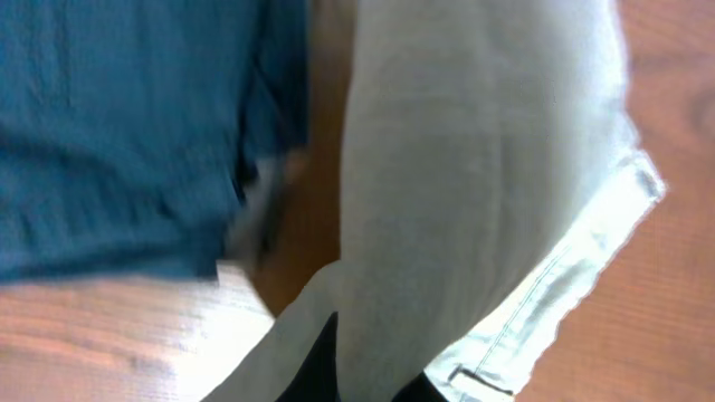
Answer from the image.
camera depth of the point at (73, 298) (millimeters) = 215
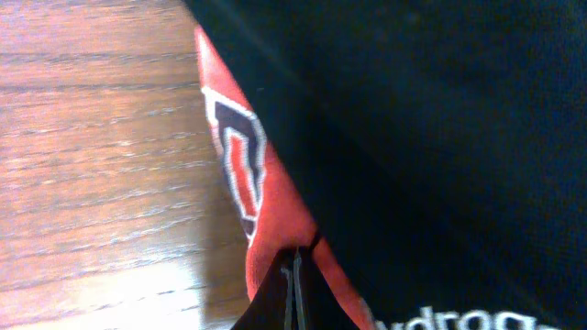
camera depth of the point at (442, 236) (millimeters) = 103
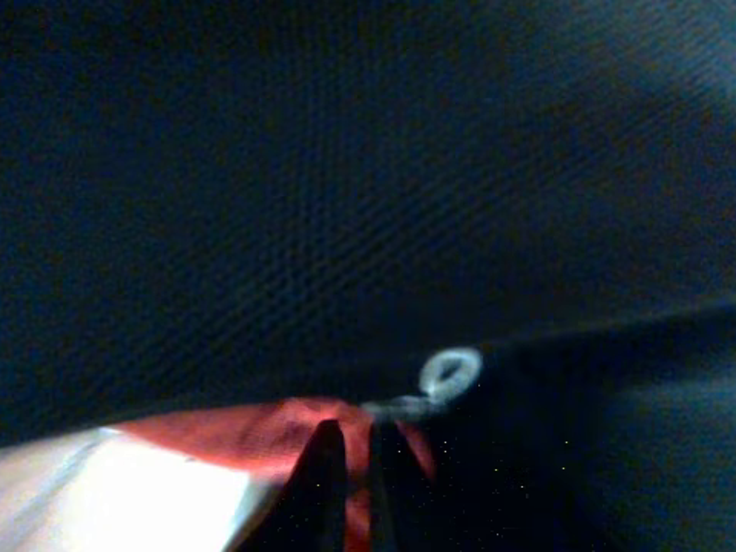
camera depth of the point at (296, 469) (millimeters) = 74
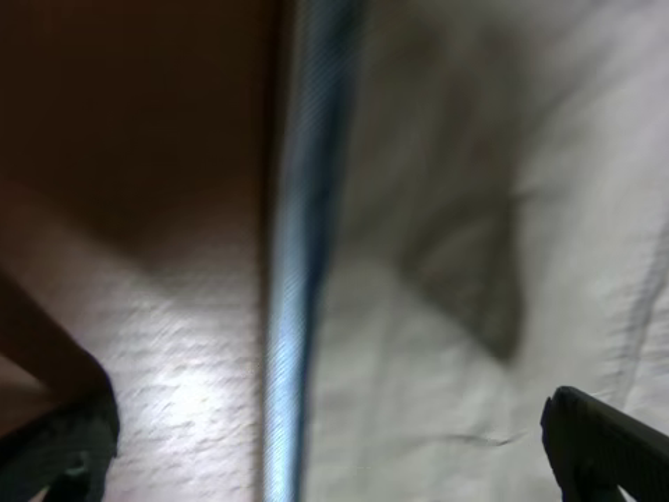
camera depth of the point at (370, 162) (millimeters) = 103
